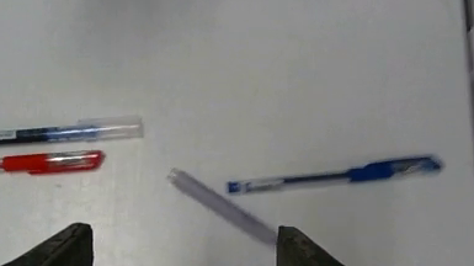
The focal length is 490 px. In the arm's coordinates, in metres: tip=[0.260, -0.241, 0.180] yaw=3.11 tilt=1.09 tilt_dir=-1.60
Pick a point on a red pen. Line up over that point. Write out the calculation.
Red pen: pixel (43, 164)
Going straight down, the gripper lands at: (192, 260)
Error right in the image ≈ -0.101 m
Error up in the image ≈ 0.063 m
Image right, in the arm's axes = (cos(yaw), sin(yaw)) = (cos(3.11), sin(3.11)) = (-1.000, 0.032)
Image up, in the arm's axes = (-sin(yaw), cos(yaw)) = (-0.032, -1.000)
Move = error right × image right + error up × image up = -0.101 × (-1.000, 0.032) + 0.063 × (-0.032, -1.000) = (0.099, -0.066) m
Target = tip + move = (0.260, -0.241) + (0.099, -0.066) = (0.359, -0.307) m
Distance to move = √(0.099² + (-0.066)²) = 0.119 m
Already lined up (within 0.02 m)? 0.119 ≥ 0.02, so no
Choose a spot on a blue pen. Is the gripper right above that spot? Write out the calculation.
Blue pen: pixel (410, 165)
Going straight down, the gripper lands at: (192, 260)
Error right in the image ≈ 0.151 m
Error up in the image ≈ 0.066 m
Image right, in the arm's axes = (cos(yaw), sin(yaw)) = (cos(3.11), sin(3.11)) = (-1.000, 0.032)
Image up, in the arm's axes = (-sin(yaw), cos(yaw)) = (-0.032, -1.000)
Move = error right × image right + error up × image up = 0.151 × (-1.000, 0.032) + 0.066 × (-0.032, -1.000) = (-0.153, -0.061) m
Target = tip + move = (0.260, -0.241) + (-0.153, -0.061) = (0.107, -0.302) m
Distance to move = √((-0.153)² + (-0.061)²) = 0.165 m
Lined up (within 0.02 m)? 0.165 ≥ 0.02, so no
